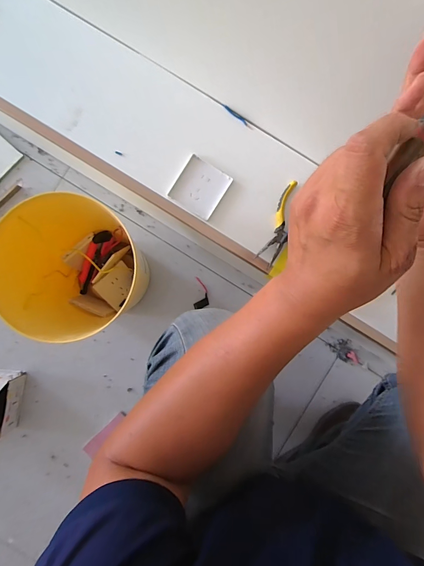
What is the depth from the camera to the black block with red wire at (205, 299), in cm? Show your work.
Edge pixels: (198, 277), (195, 309)
Actual size across the line of sight ≈ 7.8 cm
Size in pixels = √((198 - 195)² + (309 - 277)²) = 32 px
Focal length ≈ 310 px
Distance = focal length × actual size / size in pixels = 310 × 7.8 / 32 = 75.6 cm
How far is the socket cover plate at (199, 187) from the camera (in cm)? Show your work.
Edge pixels: (213, 166), (185, 210)
Actual size across the line of sight ≈ 9.4 cm
Size in pixels = √((213 - 185)² + (210 - 166)²) = 52 px
Distance = focal length × actual size / size in pixels = 310 × 9.4 / 52 = 56.0 cm
